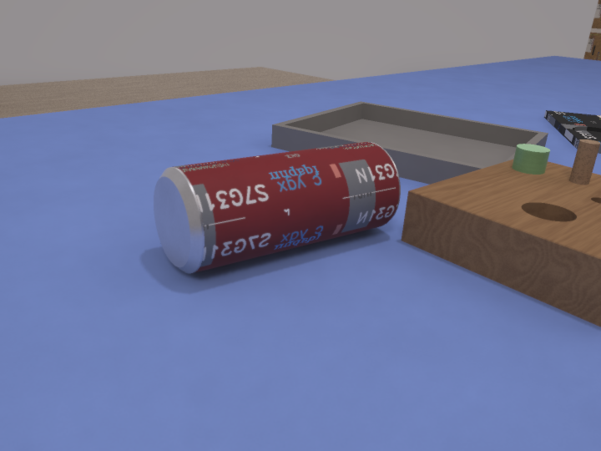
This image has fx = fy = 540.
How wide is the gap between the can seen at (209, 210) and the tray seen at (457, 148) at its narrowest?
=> 0.097 metres
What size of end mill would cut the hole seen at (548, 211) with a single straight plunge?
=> 0.028 metres
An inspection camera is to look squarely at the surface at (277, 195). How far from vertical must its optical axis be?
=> 59 deg
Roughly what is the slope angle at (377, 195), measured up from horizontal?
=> 79 deg
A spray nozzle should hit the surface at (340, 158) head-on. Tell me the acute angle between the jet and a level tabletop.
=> 66 deg
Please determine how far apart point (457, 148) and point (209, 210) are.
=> 0.352 metres
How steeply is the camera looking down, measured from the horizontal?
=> 23 deg
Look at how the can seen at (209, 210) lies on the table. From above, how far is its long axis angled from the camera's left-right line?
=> 35 deg
